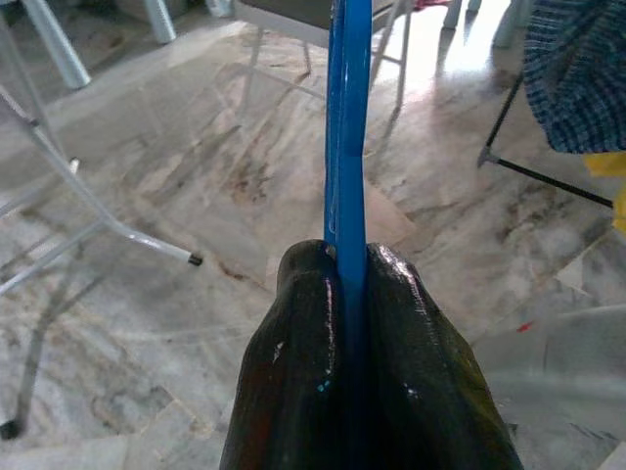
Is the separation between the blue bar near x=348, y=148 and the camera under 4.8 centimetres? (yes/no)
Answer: no
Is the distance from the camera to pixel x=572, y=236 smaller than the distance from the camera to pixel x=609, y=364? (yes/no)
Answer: no
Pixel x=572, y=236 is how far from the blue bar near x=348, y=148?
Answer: 114.3 centimetres
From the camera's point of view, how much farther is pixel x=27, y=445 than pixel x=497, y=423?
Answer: 68.0 centimetres
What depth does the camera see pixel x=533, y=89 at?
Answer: 73.3 centimetres
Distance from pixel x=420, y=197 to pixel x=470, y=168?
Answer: 20.1 centimetres
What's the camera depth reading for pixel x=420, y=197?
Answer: 110.9 centimetres
